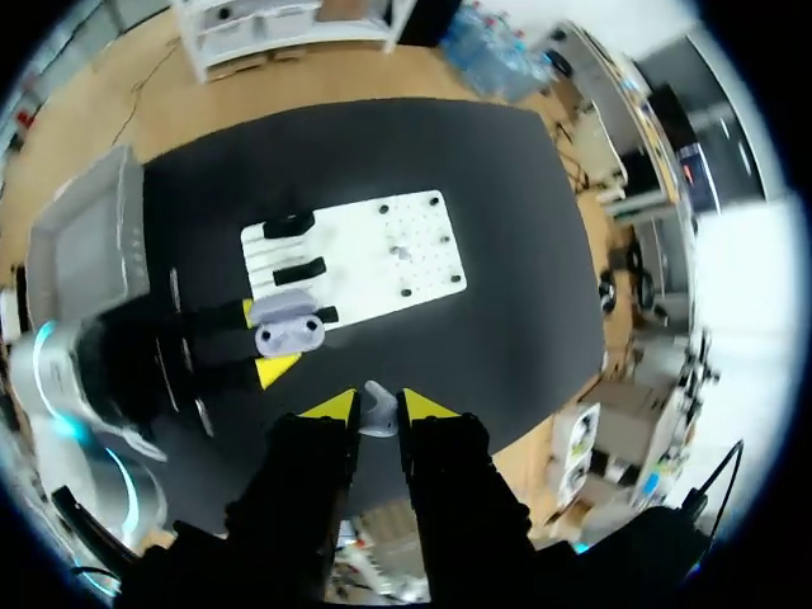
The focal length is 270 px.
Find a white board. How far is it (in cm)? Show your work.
Location: (390, 254)
Edge pixels: (340, 206), (366, 318)
Span in the image = √((366 - 340)² + (318 - 206)²) = 115 px
True span ≈ 15.7 cm
Distance = focal length · true span / span in the image = 270 · 15.7 / 115 = 36.9 cm
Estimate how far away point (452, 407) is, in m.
0.39
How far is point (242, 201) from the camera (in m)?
0.32
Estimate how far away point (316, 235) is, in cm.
34.0
